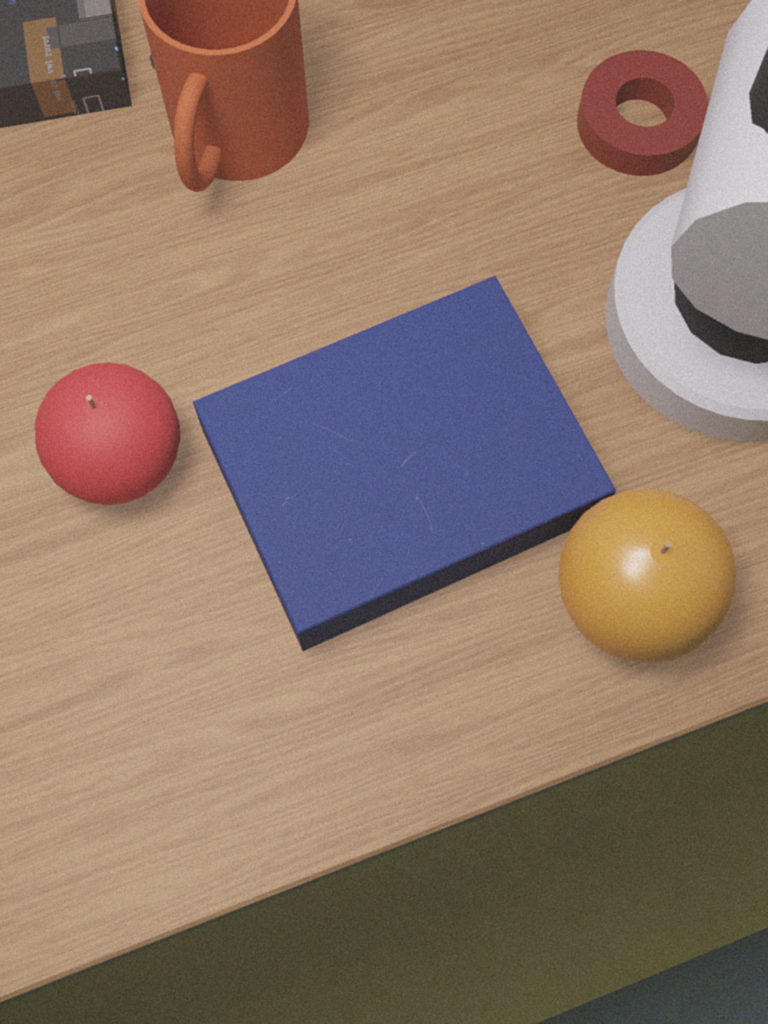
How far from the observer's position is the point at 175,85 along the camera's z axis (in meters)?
0.623

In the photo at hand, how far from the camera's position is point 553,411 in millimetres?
599

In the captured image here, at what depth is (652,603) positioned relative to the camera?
53.6cm

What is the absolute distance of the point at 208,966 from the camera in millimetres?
1183

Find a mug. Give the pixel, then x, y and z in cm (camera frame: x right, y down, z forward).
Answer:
(229, 85), at (-7.5, -20.8, 61.1)

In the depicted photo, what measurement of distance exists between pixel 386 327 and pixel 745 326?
170 millimetres

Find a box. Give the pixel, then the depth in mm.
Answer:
(401,460), 591 mm

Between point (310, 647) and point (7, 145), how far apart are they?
0.333 metres

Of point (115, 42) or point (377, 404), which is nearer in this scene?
point (377, 404)

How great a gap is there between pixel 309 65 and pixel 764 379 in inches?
12.34

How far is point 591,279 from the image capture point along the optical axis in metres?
0.666

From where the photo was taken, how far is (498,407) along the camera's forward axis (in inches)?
23.63

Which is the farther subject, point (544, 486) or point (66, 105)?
point (66, 105)

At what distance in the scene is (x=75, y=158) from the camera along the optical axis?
691 mm

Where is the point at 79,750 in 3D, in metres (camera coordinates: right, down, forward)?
(-0.142, 0.111, 0.583)

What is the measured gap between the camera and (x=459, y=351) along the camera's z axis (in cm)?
61.0

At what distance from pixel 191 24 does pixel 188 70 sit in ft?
0.250

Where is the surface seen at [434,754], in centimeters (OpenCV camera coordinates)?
(2.4, 11.3, 58.3)
